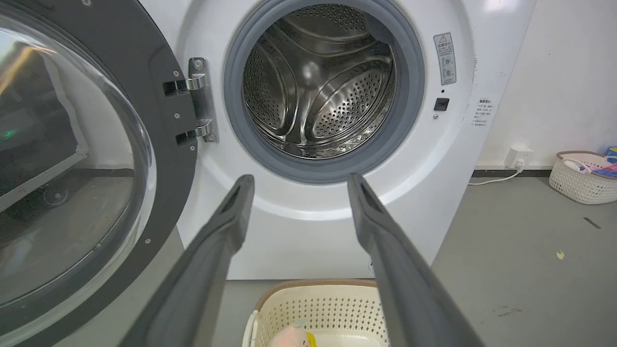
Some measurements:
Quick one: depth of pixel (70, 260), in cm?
roughly 28.8 centimetres
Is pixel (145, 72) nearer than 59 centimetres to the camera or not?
yes
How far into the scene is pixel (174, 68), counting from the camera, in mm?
roughly 310 millimetres
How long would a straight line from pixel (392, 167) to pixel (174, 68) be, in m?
roughly 0.400 metres
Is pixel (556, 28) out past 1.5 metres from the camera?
no
